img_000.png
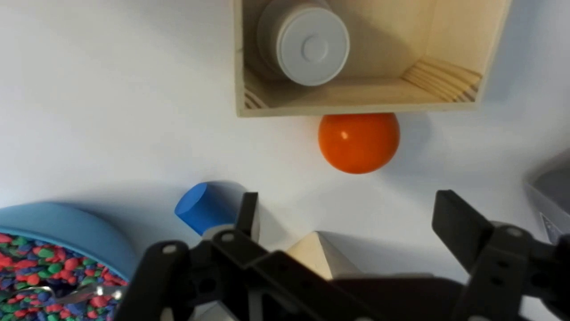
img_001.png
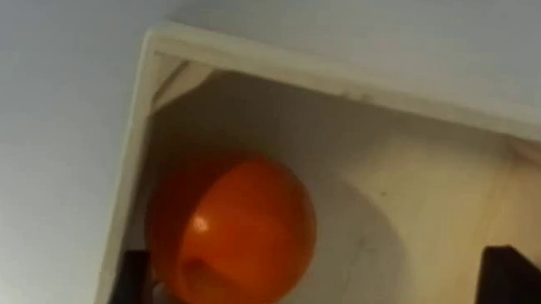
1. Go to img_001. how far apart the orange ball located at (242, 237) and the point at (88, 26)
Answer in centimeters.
It's about 8.4 cm.
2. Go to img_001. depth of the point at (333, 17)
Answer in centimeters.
Close to 19.9 cm.
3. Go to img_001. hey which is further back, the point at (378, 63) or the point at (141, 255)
The point at (378, 63) is the more distant one.
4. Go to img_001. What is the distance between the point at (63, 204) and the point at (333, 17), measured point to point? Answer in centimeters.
~10.9 cm
